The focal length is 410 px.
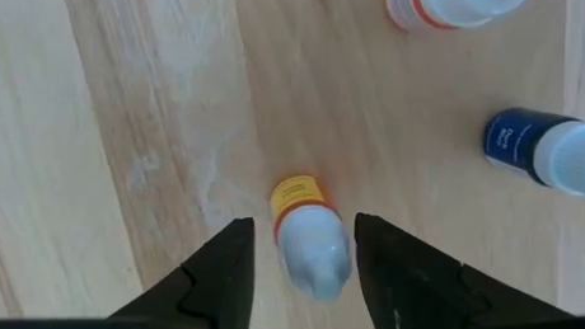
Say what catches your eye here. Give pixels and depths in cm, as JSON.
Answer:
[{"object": "upright orange-labelled bottle", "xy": [307, 241], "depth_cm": 9.3}]

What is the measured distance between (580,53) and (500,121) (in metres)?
0.030

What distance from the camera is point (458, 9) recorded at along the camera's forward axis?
81 mm

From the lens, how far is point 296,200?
4.27 inches

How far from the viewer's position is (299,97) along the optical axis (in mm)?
117

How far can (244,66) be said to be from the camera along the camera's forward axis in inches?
4.44

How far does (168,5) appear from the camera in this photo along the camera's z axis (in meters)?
0.106

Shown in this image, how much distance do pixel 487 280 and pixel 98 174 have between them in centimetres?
10.3

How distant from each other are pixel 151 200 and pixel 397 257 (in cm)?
7.5

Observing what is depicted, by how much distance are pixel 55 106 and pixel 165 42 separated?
0.037 m

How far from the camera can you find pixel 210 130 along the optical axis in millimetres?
117

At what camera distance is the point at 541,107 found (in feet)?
0.406

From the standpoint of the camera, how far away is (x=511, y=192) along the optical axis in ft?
0.431

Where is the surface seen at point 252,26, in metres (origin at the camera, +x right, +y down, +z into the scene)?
(-0.011, -0.037, 0.110)

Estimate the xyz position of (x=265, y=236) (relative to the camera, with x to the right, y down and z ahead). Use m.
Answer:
(-0.009, 0.023, 0.129)

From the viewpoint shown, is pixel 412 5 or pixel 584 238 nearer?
pixel 412 5

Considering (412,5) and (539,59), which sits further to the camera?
(539,59)
